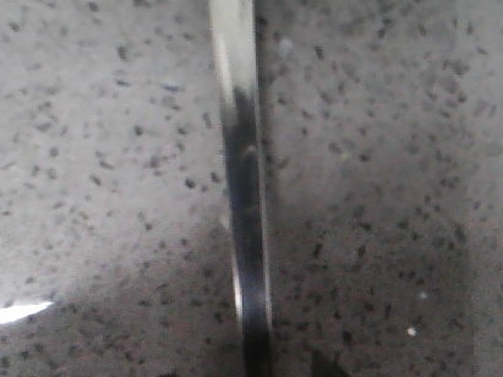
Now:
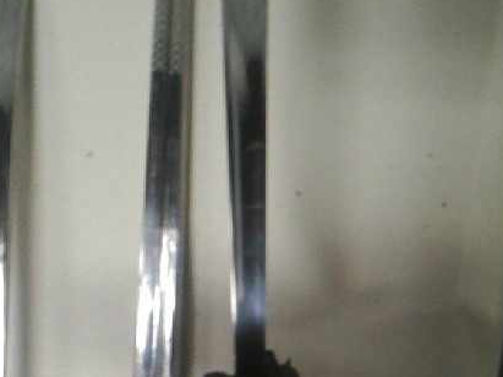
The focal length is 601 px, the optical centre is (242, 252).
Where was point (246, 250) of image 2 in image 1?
moved
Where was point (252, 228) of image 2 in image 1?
moved
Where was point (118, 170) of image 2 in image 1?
out of view
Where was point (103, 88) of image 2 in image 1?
out of view
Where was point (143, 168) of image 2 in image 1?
out of view
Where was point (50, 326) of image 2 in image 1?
out of view
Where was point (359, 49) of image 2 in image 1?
out of view
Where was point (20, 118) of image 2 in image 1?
out of view
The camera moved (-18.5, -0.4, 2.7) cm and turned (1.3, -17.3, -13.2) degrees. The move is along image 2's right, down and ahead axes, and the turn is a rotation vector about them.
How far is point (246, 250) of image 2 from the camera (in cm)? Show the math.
Same point in image 1: it moved, so can't triangulate
Depth by eye ≈ 11.1 cm
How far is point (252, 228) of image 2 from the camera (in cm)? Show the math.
Same point in image 1: it moved, so can't triangulate
Depth by eye ≈ 11.1 cm
